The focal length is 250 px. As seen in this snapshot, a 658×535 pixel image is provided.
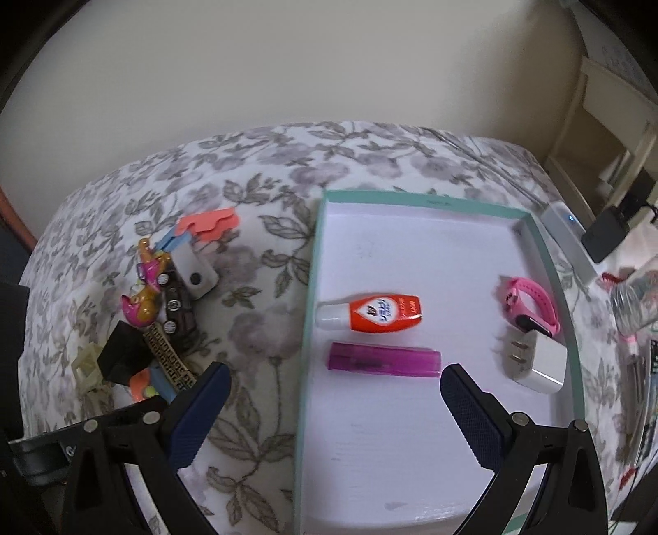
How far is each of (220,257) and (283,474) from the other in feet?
0.657

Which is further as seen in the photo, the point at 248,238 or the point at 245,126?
the point at 245,126

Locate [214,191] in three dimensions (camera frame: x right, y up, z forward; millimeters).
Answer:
(-153, 126, 284)

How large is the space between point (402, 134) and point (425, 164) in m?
0.089

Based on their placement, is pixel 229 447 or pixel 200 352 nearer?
pixel 229 447

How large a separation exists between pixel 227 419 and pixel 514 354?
234 millimetres

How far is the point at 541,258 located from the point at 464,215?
9.7 centimetres

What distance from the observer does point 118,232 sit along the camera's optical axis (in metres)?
0.273

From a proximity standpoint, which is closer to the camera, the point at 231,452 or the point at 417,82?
the point at 231,452

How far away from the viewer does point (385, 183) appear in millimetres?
270

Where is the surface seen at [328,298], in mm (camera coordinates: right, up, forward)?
(-4, -7, 202)

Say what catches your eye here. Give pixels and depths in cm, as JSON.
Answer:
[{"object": "purple lighter", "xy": [385, 362], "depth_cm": 16.5}, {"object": "tray", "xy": [306, 329], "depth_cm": 16.1}]

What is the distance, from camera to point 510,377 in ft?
0.523

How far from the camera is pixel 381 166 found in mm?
287

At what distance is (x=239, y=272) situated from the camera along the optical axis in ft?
0.727

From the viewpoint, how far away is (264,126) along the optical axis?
36.6cm

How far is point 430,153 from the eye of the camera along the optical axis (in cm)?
30.4

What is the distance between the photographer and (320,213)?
0.209 m
